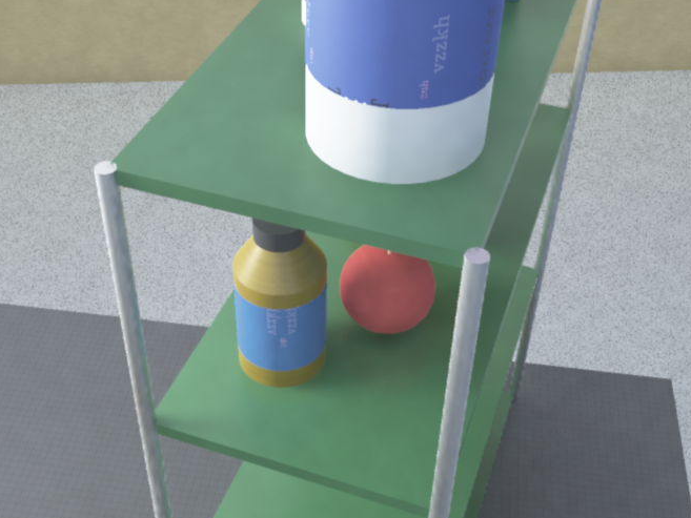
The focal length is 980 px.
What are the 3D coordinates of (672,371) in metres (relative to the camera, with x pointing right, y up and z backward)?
(0.765, -0.263, -2.312)

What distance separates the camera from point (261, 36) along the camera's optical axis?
554 millimetres

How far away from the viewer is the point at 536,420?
1.069 metres

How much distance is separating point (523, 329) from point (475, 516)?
0.642ft

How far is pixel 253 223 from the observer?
54.1cm

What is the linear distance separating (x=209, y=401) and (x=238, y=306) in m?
0.063

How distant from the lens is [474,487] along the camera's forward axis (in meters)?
0.989

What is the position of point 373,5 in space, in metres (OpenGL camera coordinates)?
(0.011, 0.102, -0.395)

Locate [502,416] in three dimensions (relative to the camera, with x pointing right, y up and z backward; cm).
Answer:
(16.9, -17.0, -106.0)

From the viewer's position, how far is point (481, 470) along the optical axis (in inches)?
39.59

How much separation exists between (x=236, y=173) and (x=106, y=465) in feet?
2.101

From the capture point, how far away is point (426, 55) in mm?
407

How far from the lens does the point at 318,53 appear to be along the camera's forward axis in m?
0.430

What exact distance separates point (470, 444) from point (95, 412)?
0.458m

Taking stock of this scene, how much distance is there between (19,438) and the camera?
1.030 metres

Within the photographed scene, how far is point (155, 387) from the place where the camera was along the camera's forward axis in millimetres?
1090

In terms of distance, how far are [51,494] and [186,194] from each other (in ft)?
2.083
